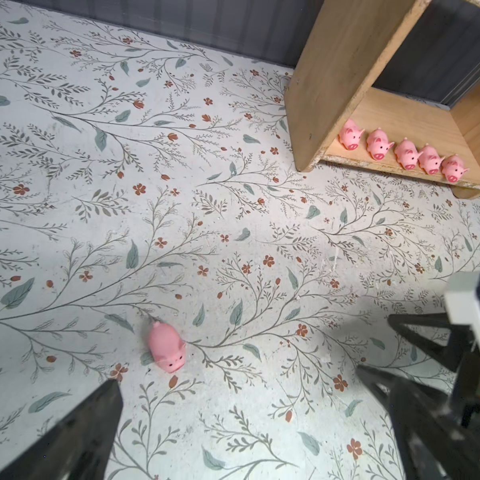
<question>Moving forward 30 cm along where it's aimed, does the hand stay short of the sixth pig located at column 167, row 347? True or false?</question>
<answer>false</answer>
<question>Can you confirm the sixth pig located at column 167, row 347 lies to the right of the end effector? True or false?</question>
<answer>false</answer>
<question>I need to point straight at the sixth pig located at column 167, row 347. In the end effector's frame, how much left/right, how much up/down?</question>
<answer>8.5 cm left and 12.4 cm down</answer>
